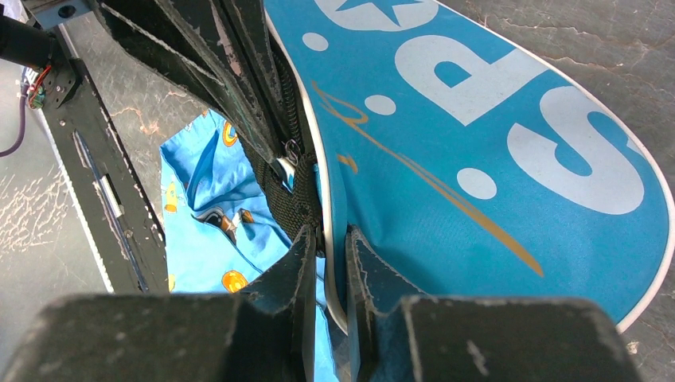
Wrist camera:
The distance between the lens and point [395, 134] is 18.6 cm.
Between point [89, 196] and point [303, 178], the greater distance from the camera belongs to point [89, 196].
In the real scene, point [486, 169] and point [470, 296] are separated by 7.0 cm, point to point.
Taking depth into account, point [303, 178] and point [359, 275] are 5.4 cm apart.
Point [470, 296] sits 13.9 cm from the camera.
